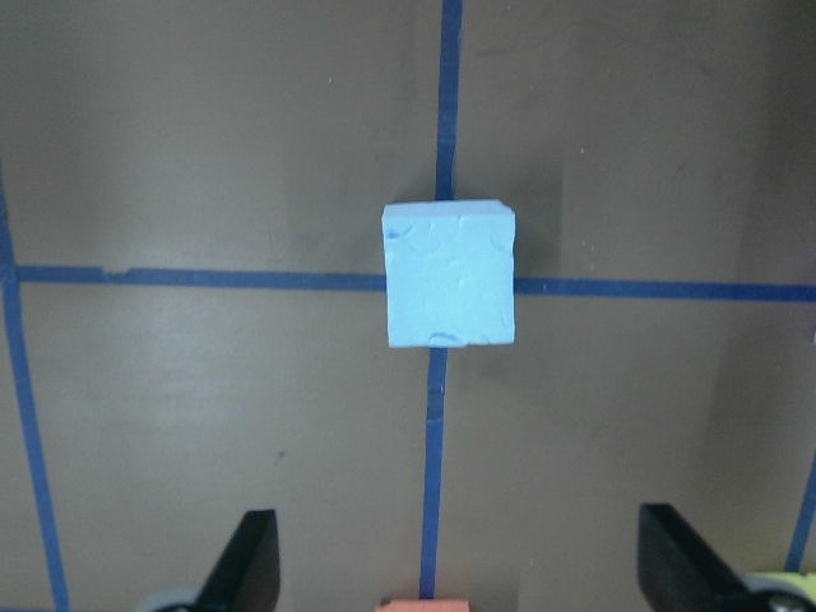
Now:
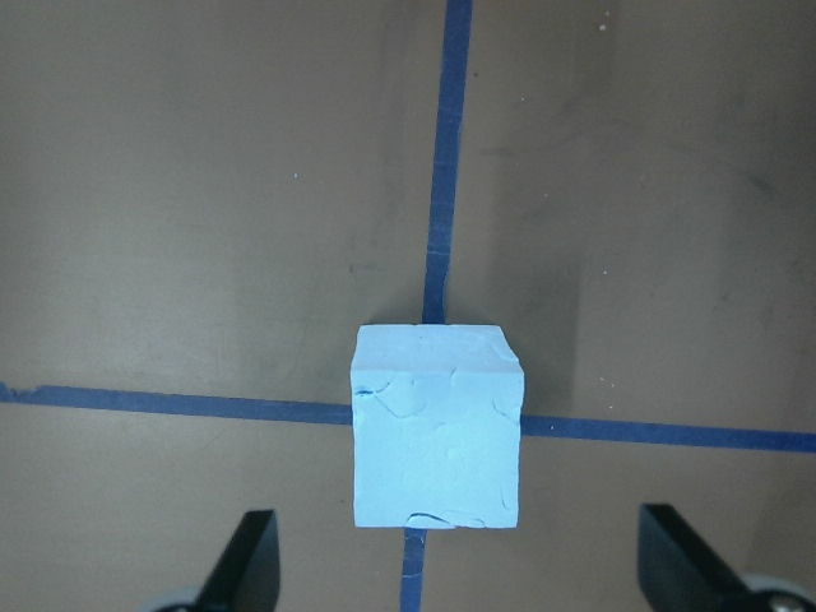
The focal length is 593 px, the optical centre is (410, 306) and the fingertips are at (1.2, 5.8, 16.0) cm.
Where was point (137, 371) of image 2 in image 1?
[207, 252]
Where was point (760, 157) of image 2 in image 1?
[704, 47]
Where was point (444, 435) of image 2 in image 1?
[455, 268]
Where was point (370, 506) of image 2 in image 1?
[400, 329]
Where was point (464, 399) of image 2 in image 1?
[470, 237]
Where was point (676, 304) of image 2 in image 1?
[641, 176]
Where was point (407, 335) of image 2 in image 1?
[424, 205]
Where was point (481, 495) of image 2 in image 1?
[485, 316]
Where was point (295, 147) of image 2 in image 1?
[328, 56]
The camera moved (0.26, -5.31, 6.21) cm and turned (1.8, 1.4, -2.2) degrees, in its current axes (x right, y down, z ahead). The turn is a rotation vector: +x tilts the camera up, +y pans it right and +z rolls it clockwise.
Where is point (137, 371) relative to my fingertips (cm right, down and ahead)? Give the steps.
Same point in image 1: (207, 252)
Lens distortion: small
Without the rotation = (207, 252) rotated by (-1.8, -1.4, 2.2) degrees = (193, 262)
Disparity in y = 262 − 371 = -109 px
Pixels from centre = 262 − 306 = -44 px
Depth = (focal length × move down − pixels from centre × move ahead) ÷ disparity = (593 × (-5.31) − (-44) × 6.21) ÷ (-109) = (-3148.83 − (-273.24)) ÷ (-109) = -2875.59 ÷ (-109) = 26.4 cm
Right of the camera = (x − centre x) × depth ÷ focal length = (137 − 410) × 26.4 ÷ 593 = -12.2 cm
Down from the camera = (y − centre y) × depth ÷ focal length = (371 − 306) × 26.4 ÷ 593 = 2.9 cm
From the fingertips = (right, down, depth) − fingertips = (-12.2, 2.9, 26.4) − (1.2, 5.8, 16.0) = (-13.4, -2.9, 10.4) cm
Between the fingers? no
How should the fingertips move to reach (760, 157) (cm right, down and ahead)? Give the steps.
Same point in image 1: (704, 47)
Lens distortion: small
Without the rotation = (704, 47) rotated by (-1.8, -1.4, 2.2) degrees = (692, 83)
Disparity in y = 83 − 157 = -74 px
Pixels from centre = 83 − 306 = -223 px
Depth = (focal length × move down − pixels from centre × move ahead) ÷ disparity = (593 × (-5.31) − (-223) × 6.21) ÷ (-74) = (-3148.83 − (-1384.83)) ÷ (-74) = -1764 ÷ (-74) = 23.8 cm
Right of the camera = (x − centre x) × depth ÷ focal length = (760 − 410) × 23.8 ÷ 593 = 14.0 cm
Down from the camera = (y − centre y) × depth ÷ focal length = (157 − 306) × 23.8 ÷ 593 = -6.0 cm
From the fingertips = (right, down, depth) − fingertips = (14.0, -6.0, 23.8) − (1.2, 5.8, 16.0) = (12.8, -11.8, 7.8) cm
Between the fingers? no
